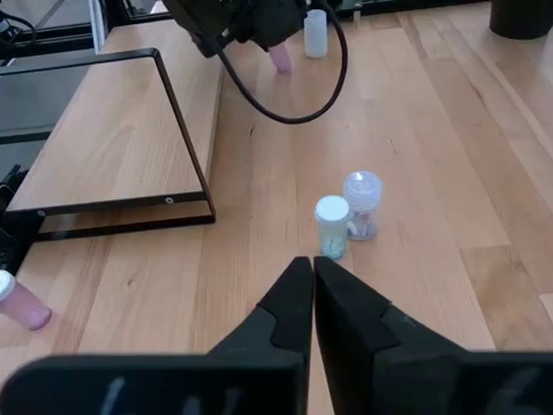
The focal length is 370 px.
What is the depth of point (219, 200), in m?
0.402
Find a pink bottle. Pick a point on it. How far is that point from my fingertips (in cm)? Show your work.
Where the fingertips would meet: at (320, 270), depth ≈ 10.9 cm
Pink bottle: at (2, 294), depth ≈ 28.4 cm
Forward = object depth - fingertip depth = 28.4 - 10.9 = 17.5 cm
Right of the fingertips ≈ -22.7 cm
Down from the fingertips ≈ 4.9 cm
Total distance = √(forward² + right² + down²) = √(17.5² + (-22.7)² + 4.9²) = 29.1 cm
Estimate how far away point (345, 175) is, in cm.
40.5
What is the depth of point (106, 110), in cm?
46.1
